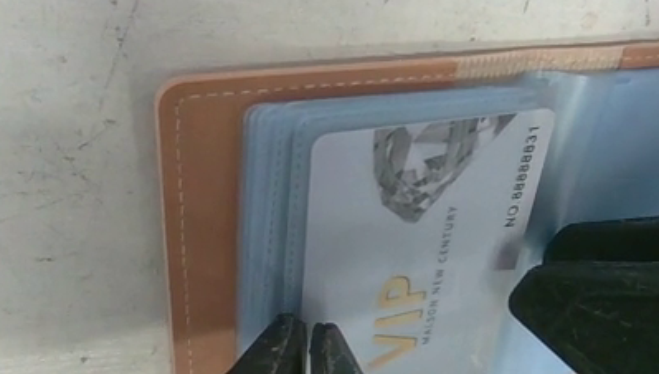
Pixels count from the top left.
the depth at the spot at pixel (x=559, y=181)?
1) 0.166 meters
2) 0.078 meters
1
Depth to the spot at pixel (x=354, y=176), please.
1) 0.138 meters
2) 0.067 meters
1
Give me the direct distance from the spot at pixel (x=559, y=181) to the spot at pixel (x=354, y=176).
1) 0.056 meters
2) 0.033 meters
1
Can you see whether the spot at pixel (x=200, y=90) or the spot at pixel (x=582, y=20) is farther from the camera?
1) the spot at pixel (x=200, y=90)
2) the spot at pixel (x=582, y=20)
2
Camera distance of the spot at pixel (x=189, y=57)?
1) 0.127 meters
2) 0.391 meters
3) 0.223 meters
1
Is it more than 0.07 meters from the camera to the spot at pixel (x=527, y=176)?
1) No
2) Yes
2
